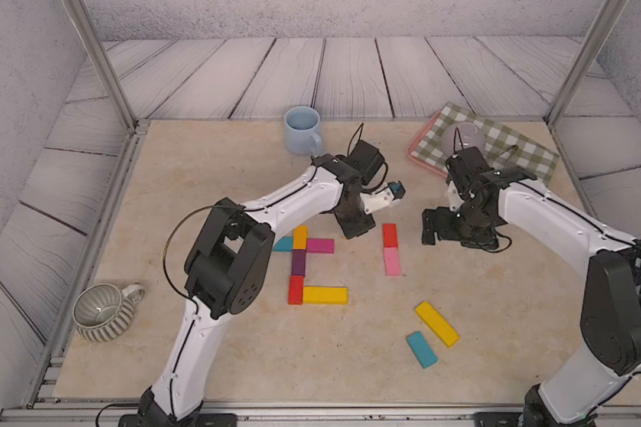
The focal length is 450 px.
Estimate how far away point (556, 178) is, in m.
1.11
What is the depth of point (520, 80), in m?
1.18
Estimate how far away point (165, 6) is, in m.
1.01
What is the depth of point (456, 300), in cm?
90.4
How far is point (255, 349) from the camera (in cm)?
84.8
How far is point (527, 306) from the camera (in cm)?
89.9
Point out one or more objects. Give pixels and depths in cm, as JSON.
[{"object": "red block", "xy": [295, 283], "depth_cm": 93.7}, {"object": "magenta block", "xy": [315, 245], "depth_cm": 98.4}, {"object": "purple block", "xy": [298, 256], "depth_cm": 96.2}, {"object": "pink plastic tray", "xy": [428, 129], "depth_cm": 120.7}]
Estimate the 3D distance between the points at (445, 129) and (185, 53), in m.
0.70
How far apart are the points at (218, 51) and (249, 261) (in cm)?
58.7
